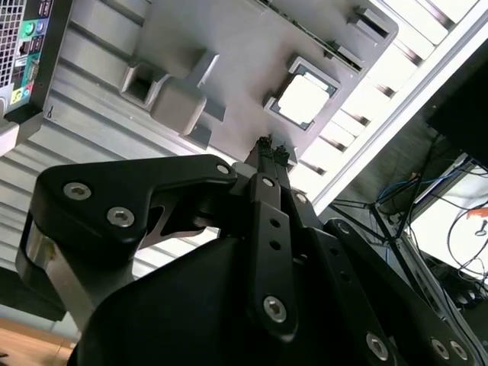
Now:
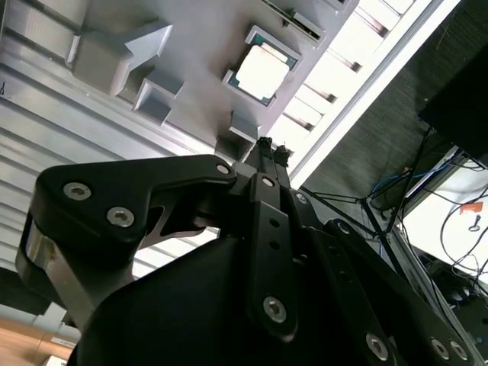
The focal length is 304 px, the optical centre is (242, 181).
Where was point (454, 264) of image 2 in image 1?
[461, 268]
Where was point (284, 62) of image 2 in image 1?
[325, 90]
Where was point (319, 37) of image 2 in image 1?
[360, 69]
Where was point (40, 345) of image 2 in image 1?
[59, 351]
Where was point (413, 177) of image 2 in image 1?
[422, 183]
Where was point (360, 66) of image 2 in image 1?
[394, 92]
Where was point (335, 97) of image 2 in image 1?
[368, 121]
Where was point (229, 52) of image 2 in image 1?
[271, 79]
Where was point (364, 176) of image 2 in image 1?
[371, 181]
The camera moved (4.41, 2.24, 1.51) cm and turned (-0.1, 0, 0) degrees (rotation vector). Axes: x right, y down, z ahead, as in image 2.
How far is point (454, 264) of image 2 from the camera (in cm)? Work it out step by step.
Match in image 1: (461, 268)
Lens distortion: small
With the camera's turn undone = (461, 268) rotated by (0.1, 0, 0) degrees = (461, 267)
Parallax in x = 461 - 454 = 7 px, too small to triangulate
Depth by eye: about 150.6 cm
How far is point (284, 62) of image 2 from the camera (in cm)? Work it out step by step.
Match in image 1: (325, 90)
Lens distortion: small
With the camera's turn undone = (325, 90) rotated by (0.1, 0, 0) degrees = (325, 89)
Parallax in x = 325 - 284 = 41 px
Pixels from centre = 325 - 242 = 83 px
Depth = (focal length * move right - pixels from centre * move ahead) / parallax = (304 * 4.41 - 83 * 1.51) / 41 = (1340.64 - 125.33) / 41 = 1215.31 / 41 = 29.6 cm
